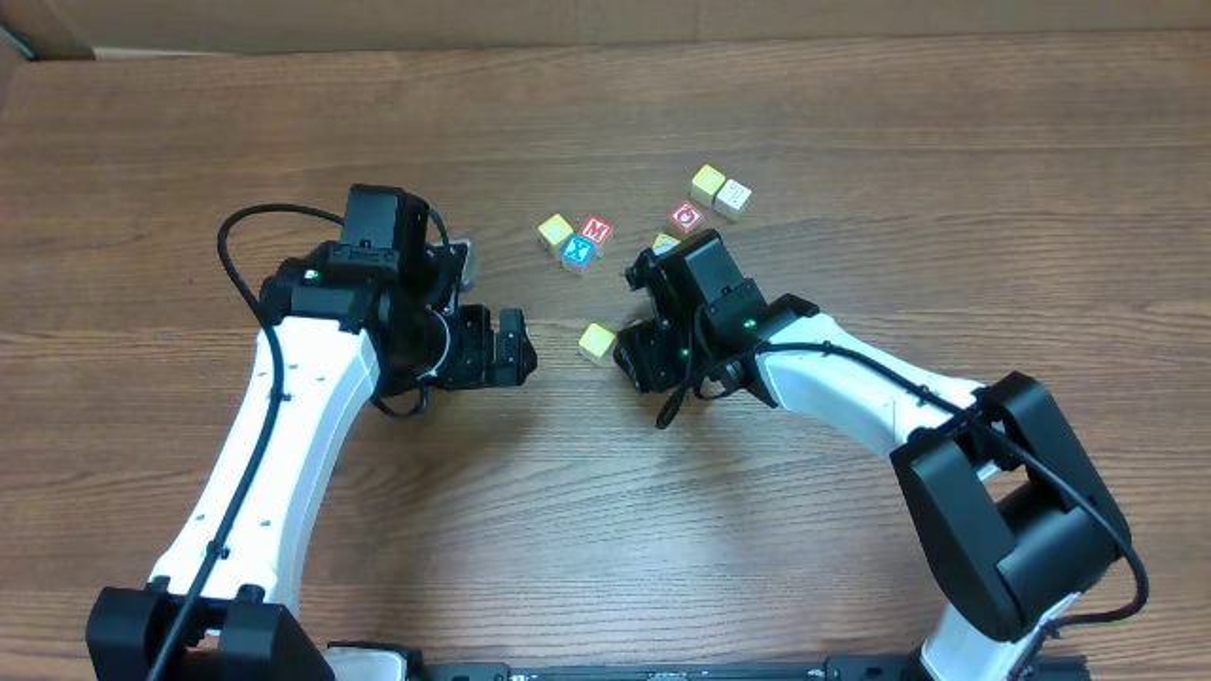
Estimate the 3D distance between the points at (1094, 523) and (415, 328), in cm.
45.6
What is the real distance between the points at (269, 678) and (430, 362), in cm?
30.8
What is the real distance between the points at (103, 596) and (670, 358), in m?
0.52
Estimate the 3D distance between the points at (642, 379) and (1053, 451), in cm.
42.5
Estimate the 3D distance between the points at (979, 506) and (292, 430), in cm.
37.6
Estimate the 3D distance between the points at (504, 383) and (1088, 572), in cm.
43.2
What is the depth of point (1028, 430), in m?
0.47
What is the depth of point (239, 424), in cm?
47.9
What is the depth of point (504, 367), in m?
0.71
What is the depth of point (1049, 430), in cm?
47.4
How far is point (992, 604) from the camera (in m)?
0.46
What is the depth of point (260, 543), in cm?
43.2
